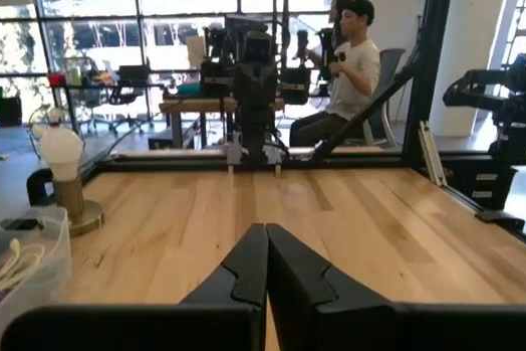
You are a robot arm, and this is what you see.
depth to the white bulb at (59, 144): 46.1 cm
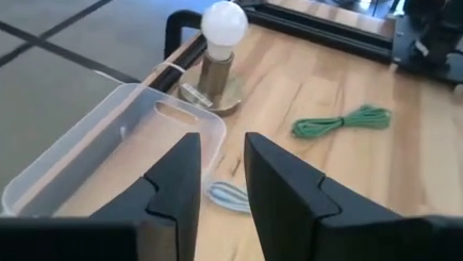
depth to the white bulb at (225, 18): 42.7 cm
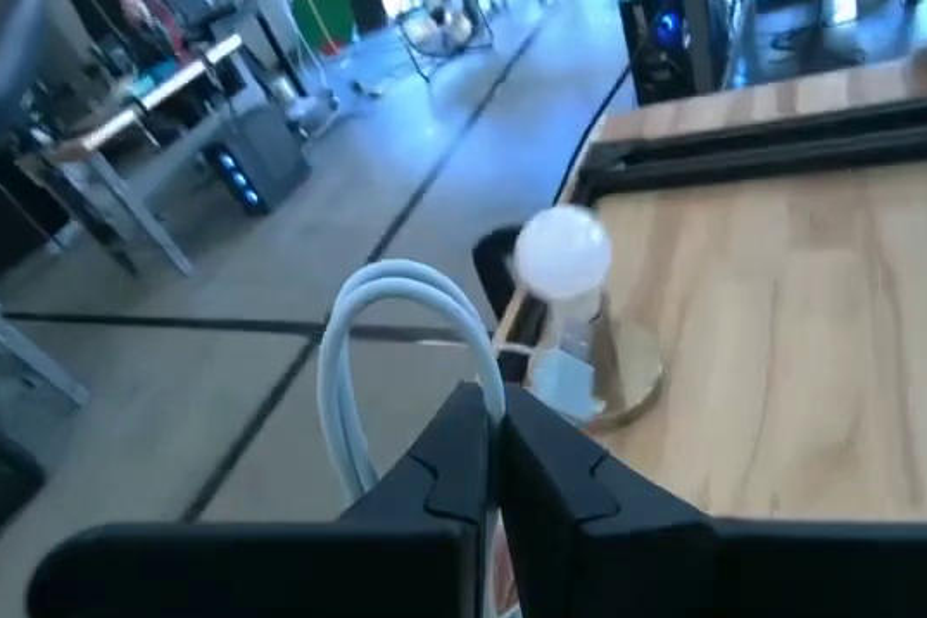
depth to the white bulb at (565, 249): 32.9 cm
